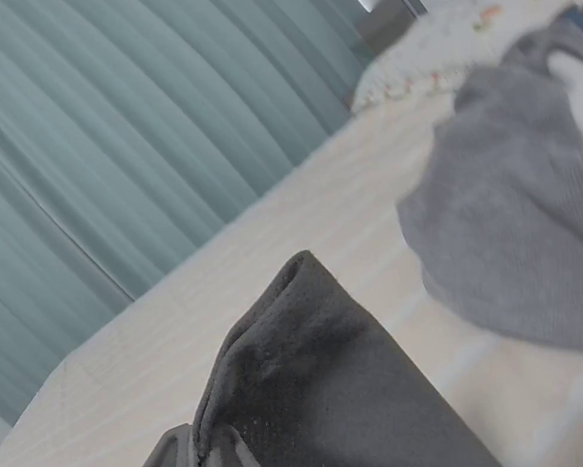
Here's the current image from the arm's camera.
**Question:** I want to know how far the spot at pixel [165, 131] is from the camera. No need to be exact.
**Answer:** around 122 cm

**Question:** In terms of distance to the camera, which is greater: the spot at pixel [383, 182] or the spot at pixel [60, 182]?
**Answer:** the spot at pixel [60, 182]

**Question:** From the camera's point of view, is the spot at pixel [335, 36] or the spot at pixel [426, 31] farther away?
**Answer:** the spot at pixel [335, 36]

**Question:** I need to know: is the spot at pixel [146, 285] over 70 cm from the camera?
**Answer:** yes

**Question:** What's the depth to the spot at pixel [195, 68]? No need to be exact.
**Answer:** around 119 cm

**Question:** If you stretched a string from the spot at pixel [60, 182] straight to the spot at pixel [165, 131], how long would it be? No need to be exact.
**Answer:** around 55 cm

